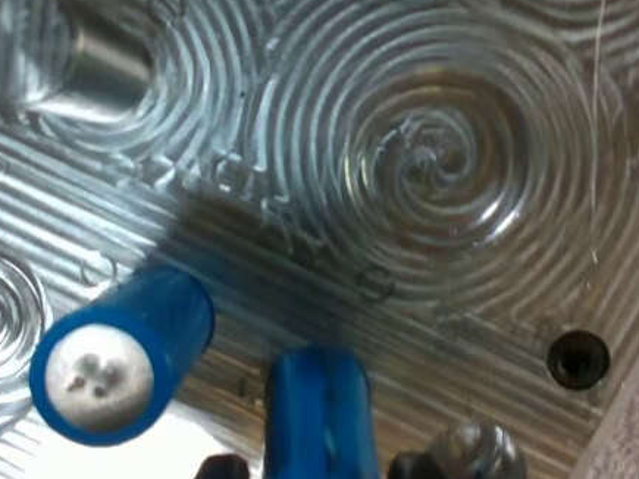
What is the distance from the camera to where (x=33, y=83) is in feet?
0.365

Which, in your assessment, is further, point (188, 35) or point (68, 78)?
point (188, 35)

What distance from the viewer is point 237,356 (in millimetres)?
159

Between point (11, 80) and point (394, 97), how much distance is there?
0.068 m

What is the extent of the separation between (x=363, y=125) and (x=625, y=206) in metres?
0.047

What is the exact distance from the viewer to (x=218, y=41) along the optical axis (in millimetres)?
154

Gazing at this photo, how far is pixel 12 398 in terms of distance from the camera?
0.162m

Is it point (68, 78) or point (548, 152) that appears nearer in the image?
point (68, 78)

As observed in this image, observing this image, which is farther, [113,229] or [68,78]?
[113,229]

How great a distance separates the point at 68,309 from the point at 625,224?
3.89 inches

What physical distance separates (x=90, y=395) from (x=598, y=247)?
91mm

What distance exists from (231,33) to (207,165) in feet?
0.075

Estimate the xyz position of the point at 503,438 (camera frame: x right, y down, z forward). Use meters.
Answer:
(0.032, 0.035, 0.160)

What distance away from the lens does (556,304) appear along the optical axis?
0.158 meters

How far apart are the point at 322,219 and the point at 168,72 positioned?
1.45 inches

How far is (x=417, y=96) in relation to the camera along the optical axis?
156mm

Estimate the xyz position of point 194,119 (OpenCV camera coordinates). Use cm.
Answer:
(-2.2, -2.1, 15.5)

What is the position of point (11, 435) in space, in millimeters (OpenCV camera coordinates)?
(-57, 36, 161)

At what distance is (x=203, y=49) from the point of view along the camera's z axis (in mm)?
154

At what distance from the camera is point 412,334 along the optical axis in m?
0.158

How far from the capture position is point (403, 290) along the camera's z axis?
158 millimetres
